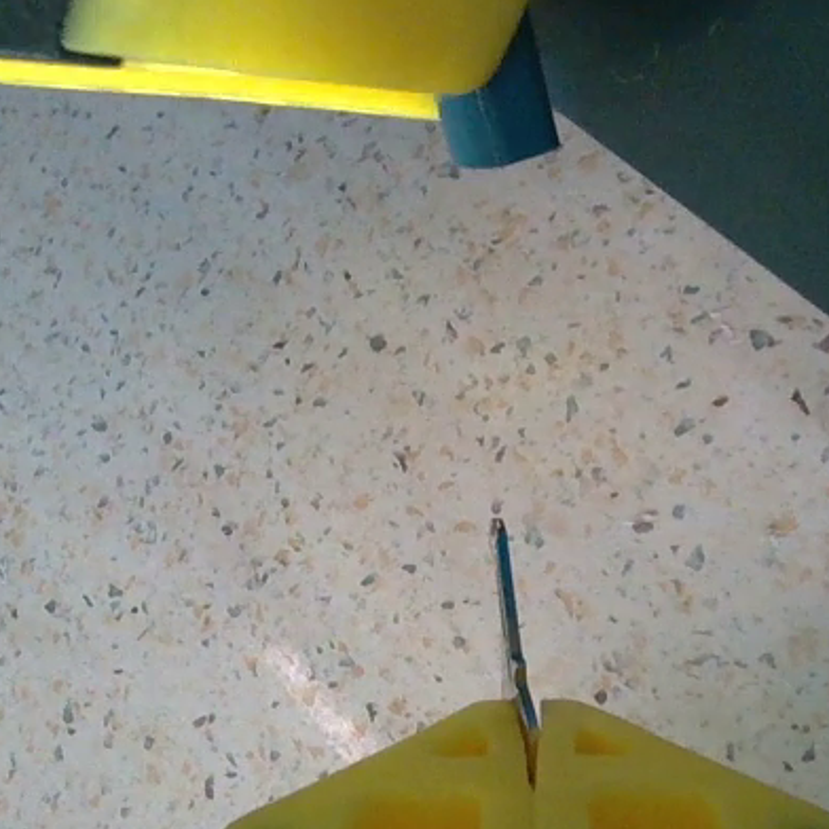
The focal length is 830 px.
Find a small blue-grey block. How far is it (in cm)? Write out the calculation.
Position in the image: (498, 121)
Opposite edges: (441, 107), (544, 84)
Size in pixels = sqrt((544 - 441)^2 + (107 - 84)^2) = 106 px
Actual size: about 1.1 cm
Depth = focal length * actual size / size in pixels = 830 * 1.1 / 106 = 8.6 cm
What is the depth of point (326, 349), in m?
0.163
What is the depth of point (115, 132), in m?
0.204
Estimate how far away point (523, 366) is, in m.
0.146
